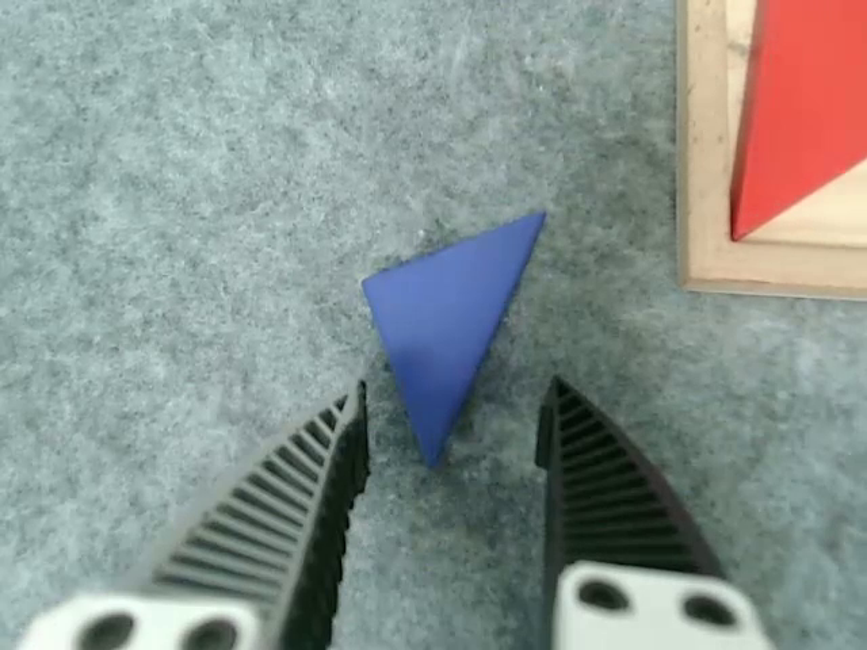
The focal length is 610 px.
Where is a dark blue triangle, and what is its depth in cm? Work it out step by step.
Location: (447, 318)
Opposite edges: (363, 283), (492, 341)
Size in pixels = sqrt((492 - 363)^2 + (341 - 283)^2) = 141 px
Real size: about 2.9 cm
Depth = focal length * real size / size in pixels = 610 * 2.9 / 141 = 12.5 cm
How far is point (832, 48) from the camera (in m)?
0.132
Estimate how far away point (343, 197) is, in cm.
13.7
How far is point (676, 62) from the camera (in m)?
0.138
